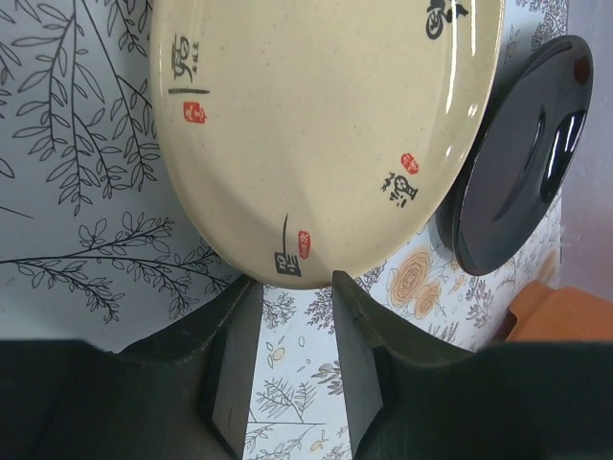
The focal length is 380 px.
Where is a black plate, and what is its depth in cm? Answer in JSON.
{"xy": [503, 192], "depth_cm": 25.4}
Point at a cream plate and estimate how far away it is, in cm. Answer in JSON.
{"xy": [318, 122], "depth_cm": 14.1}
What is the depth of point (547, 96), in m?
0.22
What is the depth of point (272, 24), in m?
0.11
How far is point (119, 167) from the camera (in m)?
0.10
